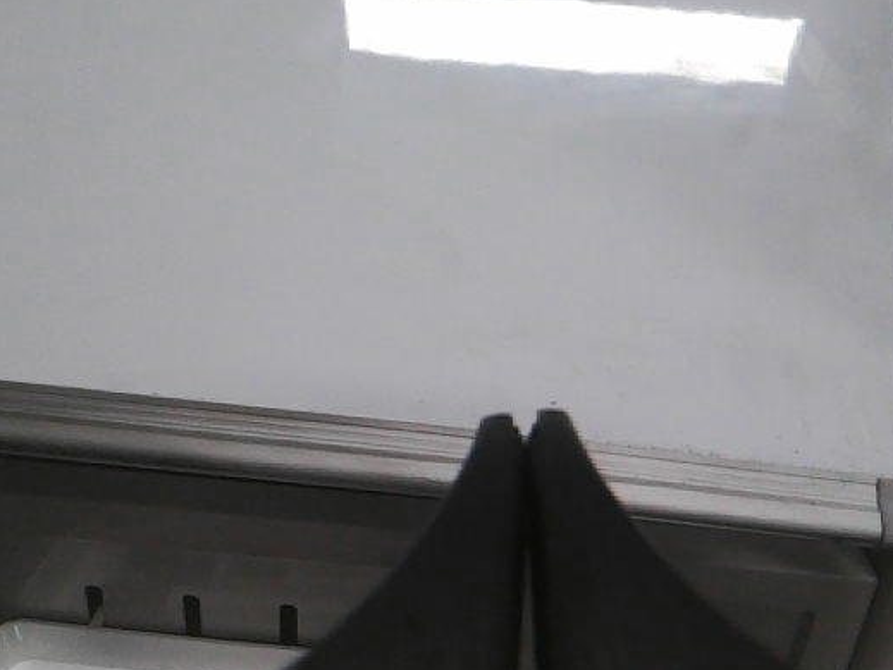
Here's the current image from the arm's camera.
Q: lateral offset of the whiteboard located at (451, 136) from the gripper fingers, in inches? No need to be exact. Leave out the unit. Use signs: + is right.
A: -1
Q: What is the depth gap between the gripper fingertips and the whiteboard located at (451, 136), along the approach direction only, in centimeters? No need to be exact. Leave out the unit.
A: 19
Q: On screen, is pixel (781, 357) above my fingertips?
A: yes
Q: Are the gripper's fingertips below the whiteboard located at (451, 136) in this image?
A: yes
